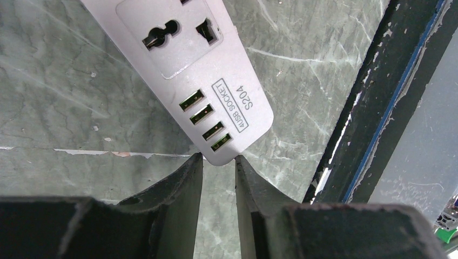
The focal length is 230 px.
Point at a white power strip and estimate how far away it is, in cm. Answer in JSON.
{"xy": [174, 36], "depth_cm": 9.9}
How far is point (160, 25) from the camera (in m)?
0.095
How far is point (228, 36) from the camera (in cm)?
10.8
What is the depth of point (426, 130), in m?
0.320
